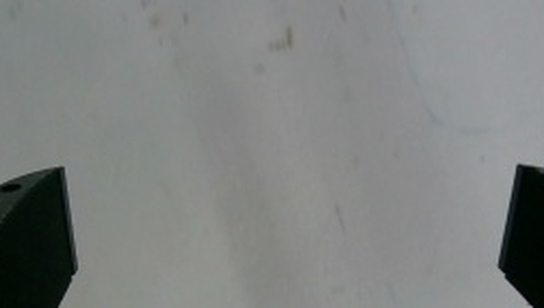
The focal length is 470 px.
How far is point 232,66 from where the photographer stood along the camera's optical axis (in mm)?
237

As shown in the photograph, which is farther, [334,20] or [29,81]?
[334,20]

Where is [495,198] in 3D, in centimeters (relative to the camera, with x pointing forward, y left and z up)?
(26.7, -12.2, -2.4)

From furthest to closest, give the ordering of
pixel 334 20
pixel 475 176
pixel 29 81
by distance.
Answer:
pixel 475 176, pixel 334 20, pixel 29 81

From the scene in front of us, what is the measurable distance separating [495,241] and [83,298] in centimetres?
22.4

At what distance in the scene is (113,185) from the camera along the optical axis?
0.233m

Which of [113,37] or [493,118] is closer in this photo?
[113,37]

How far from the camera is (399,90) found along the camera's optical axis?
253 mm

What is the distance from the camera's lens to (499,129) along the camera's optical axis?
264 millimetres

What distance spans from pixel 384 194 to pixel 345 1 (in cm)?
10.3

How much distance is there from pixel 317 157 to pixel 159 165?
0.082 meters

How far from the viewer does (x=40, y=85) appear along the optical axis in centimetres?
22.3

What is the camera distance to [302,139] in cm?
24.6

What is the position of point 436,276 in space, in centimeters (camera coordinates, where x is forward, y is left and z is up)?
(26.6, -9.0, -6.7)

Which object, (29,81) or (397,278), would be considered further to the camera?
(397,278)

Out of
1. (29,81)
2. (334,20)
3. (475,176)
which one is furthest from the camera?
(475,176)

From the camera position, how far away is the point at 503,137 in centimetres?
26.5

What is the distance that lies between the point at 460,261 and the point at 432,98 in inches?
3.59

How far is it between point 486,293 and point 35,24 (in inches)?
10.95

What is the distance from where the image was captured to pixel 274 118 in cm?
24.3

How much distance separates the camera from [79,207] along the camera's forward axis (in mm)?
231

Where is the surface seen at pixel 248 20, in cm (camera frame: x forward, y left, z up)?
(23.7, 1.2, 6.7)

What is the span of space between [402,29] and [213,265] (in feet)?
0.516
